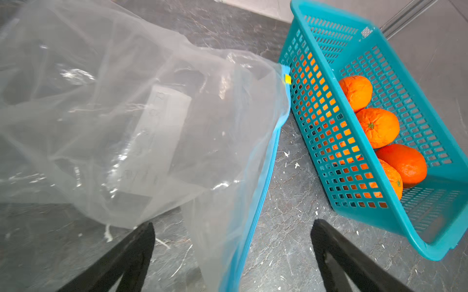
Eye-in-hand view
<question>Need the left-right offset of the teal basket located at (x=335, y=46) wrt the fingertips. Answer in cm. Return JSON. Positive means right.</question>
<answer>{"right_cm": 22.2}</answer>
<question>How far left or right of the fingertips is the orange located at (x=403, y=157) in cm? Return JSON. Use signs: + is right.</question>
<answer>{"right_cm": 28.8}</answer>
<question>Tell me how far into the scene the teal basket located at (x=335, y=46) sits, measured from the camera. Answer in cm. Return JSON.</question>
<answer>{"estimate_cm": 35.6}</answer>
